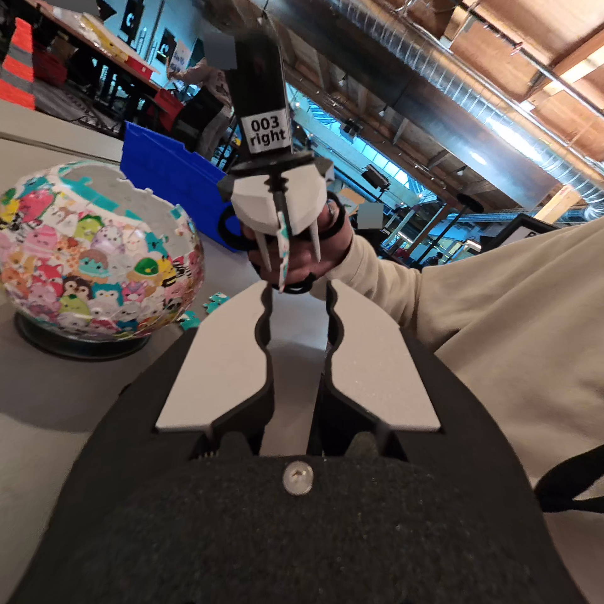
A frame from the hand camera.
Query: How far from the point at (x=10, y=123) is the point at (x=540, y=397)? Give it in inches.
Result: ~32 inches
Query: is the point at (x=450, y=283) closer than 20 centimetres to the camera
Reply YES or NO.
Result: NO
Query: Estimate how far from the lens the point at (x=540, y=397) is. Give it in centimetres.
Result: ~22 centimetres
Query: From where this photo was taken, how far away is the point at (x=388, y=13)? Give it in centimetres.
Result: ~287 centimetres
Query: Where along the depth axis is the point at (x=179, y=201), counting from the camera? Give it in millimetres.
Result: ~507 millimetres
